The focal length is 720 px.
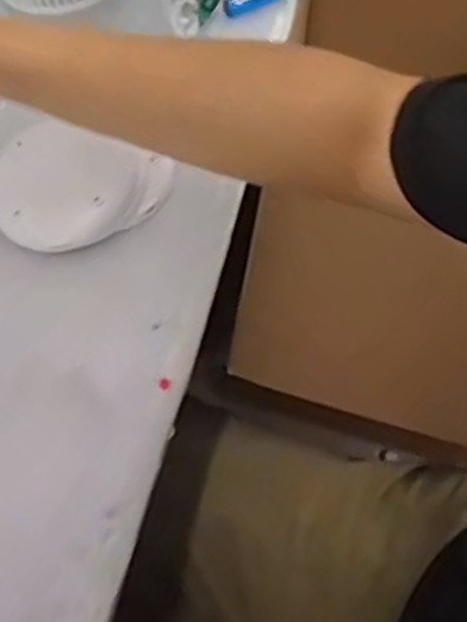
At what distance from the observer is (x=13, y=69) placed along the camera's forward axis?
14.93 inches

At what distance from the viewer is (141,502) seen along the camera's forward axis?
17.51 inches

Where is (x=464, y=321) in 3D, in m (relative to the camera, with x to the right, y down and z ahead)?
(0.190, 0.003, 0.635)

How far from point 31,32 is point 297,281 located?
0.348 metres

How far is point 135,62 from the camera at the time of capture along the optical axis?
0.386 m

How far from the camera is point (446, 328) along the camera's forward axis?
2.100 ft

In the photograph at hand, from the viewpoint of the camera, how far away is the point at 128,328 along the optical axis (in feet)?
1.631

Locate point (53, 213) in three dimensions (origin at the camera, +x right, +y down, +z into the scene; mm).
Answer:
(-128, -68, 498)

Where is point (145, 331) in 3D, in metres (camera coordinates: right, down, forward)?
(-0.060, 0.012, 0.493)

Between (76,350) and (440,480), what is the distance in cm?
33.2

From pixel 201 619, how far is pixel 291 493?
0.474 feet

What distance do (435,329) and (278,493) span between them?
0.188 m

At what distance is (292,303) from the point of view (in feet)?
2.149

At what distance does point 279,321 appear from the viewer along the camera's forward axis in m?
0.656

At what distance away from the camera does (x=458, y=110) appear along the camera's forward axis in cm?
33.4

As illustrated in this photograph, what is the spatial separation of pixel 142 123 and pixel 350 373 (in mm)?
332

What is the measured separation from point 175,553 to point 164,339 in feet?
0.810

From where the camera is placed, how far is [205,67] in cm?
39.0
